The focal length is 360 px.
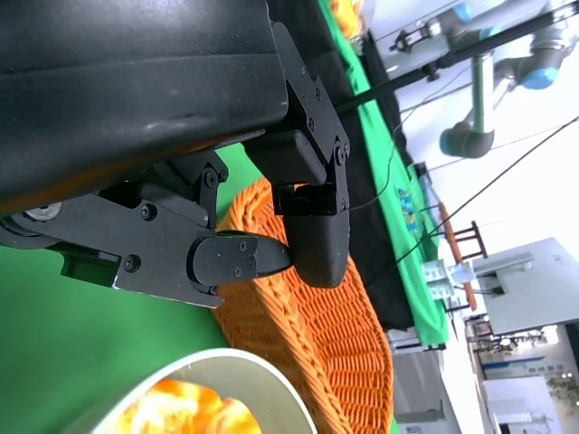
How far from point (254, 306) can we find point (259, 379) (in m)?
0.059

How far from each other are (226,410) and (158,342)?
3.89 inches

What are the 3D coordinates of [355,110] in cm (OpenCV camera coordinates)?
(13.6, -24.5, 81.7)

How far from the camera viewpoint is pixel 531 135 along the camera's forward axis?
64.29 inches

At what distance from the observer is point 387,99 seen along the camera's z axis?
1.121m

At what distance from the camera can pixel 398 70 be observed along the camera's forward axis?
1.490 metres

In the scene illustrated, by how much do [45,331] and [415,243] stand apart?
2.848 feet

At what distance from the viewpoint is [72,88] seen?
47 mm

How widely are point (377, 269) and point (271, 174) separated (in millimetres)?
846

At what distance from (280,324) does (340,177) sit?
0.143m

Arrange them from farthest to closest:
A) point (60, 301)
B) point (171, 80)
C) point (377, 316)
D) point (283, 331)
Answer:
1. point (377, 316)
2. point (283, 331)
3. point (60, 301)
4. point (171, 80)

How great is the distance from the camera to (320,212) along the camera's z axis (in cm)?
13.5

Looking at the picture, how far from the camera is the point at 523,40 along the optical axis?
1.411m

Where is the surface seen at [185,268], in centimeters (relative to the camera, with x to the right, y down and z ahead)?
(-2.8, 1.3, 9.2)

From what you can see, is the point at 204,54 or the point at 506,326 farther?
the point at 506,326

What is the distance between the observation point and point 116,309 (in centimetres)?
23.0

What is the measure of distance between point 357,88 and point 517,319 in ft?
3.055

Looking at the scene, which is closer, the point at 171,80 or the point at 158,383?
the point at 171,80

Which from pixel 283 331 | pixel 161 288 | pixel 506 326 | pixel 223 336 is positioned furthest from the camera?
pixel 506 326

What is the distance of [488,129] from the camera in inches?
51.25

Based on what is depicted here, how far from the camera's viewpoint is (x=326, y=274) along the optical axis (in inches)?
5.70

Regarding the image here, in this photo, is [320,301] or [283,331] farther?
[320,301]

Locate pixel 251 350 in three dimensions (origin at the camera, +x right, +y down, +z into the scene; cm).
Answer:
(-3.7, 11.1, 29.6)
